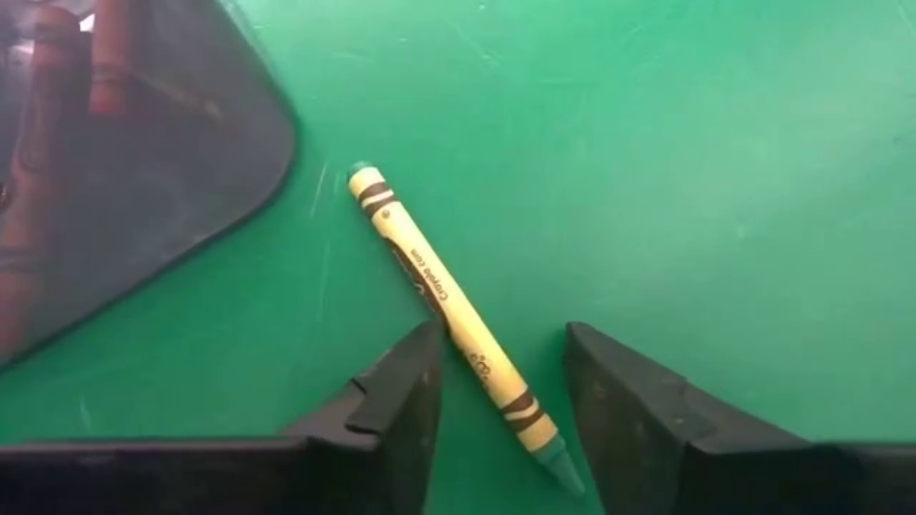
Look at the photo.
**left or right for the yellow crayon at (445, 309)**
The yellow crayon at (445, 309)? left.

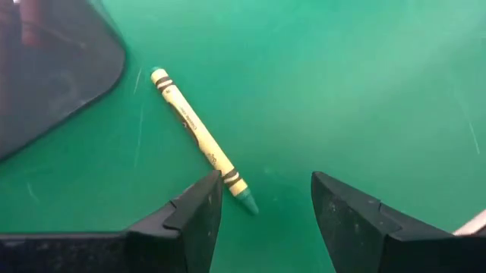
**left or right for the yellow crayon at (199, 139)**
The yellow crayon at (199, 139)? left.

